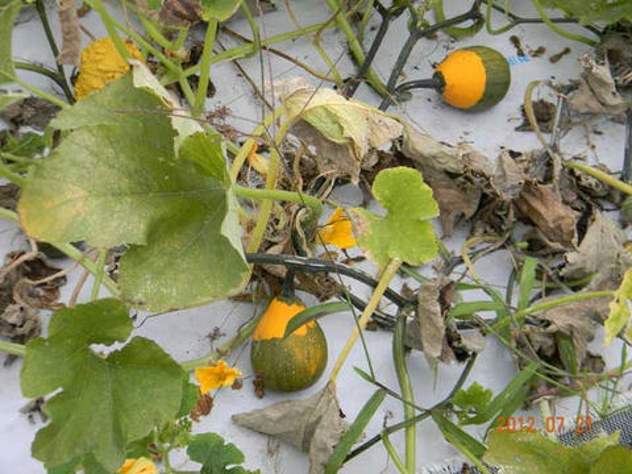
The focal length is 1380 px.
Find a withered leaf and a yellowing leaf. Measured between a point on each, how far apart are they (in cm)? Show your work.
Withered leaf: at (431, 319), depth ≈ 131.1 cm
Yellowing leaf: at (339, 128), depth ≈ 124.0 cm
Offset in the image plane ≈ 19.6 cm
Depth offset = 131.1 - 124.0 = 7.1 cm
Total distance = √(offset in the image plane² + depth offset²) = √(19.6² + 7.1²) = 20.8 cm
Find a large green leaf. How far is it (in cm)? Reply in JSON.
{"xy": [140, 198], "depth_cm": 116.7}
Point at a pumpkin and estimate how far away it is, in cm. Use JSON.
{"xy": [289, 350], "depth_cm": 133.6}
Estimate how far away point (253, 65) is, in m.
1.605
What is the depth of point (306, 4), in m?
1.666
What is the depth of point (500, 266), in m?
1.495
